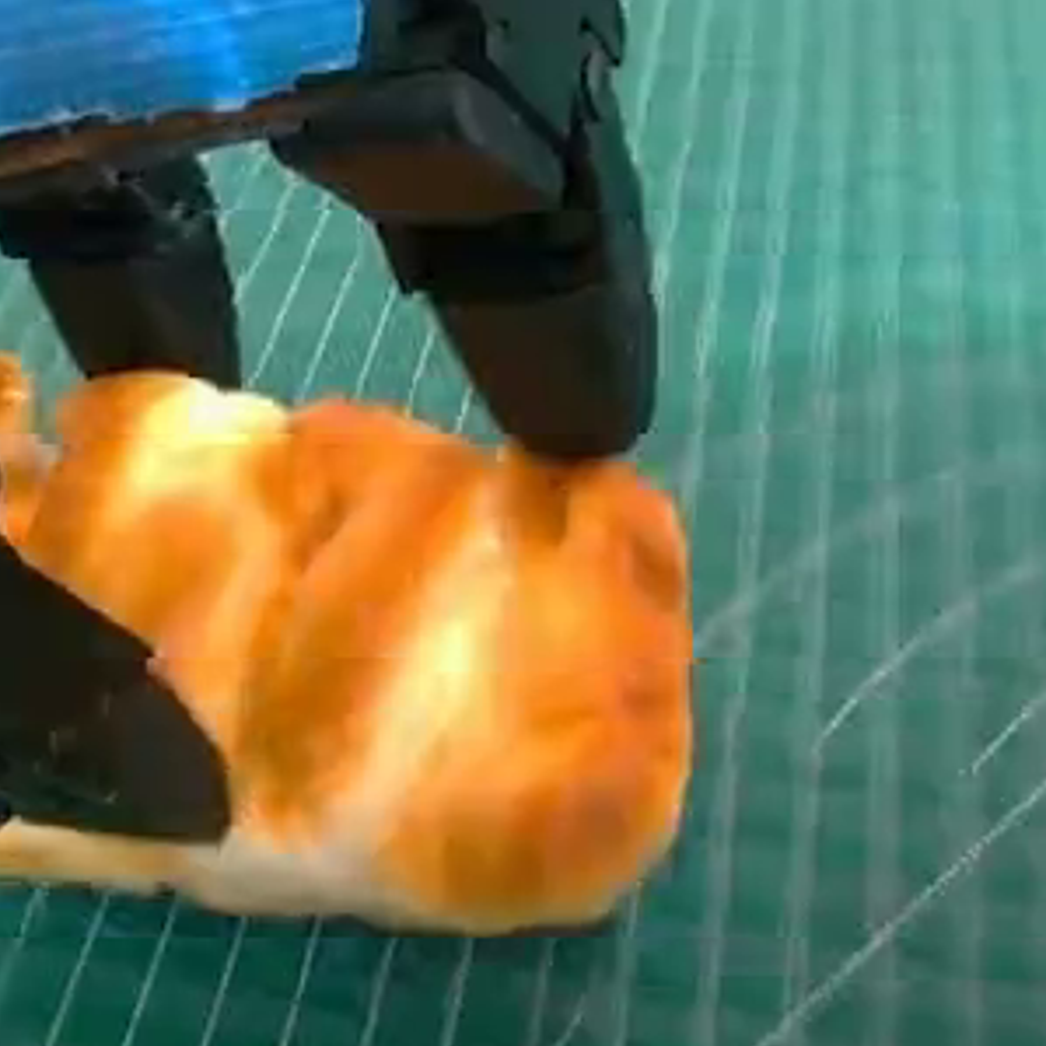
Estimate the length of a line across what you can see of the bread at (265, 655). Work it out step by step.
Physical size ≈ 5.8 cm
Opposite edges: (226, 909), (304, 405)
Size in pixels = √((304 − 226)² + (909 − 405)²) = 510 px
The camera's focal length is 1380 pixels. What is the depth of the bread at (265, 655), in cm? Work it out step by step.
Distance from the camera = focal length × physical size / size in pixels = 1380 × 5.8 / 510 = 15.7 cm
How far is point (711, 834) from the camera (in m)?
0.174
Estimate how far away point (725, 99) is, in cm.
28.3
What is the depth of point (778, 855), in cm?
17.1
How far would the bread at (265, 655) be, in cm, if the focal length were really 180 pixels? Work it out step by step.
Distance from the camera = focal length × physical size / size in pixels = 180 × 5.8 / 510 = 2.0 cm
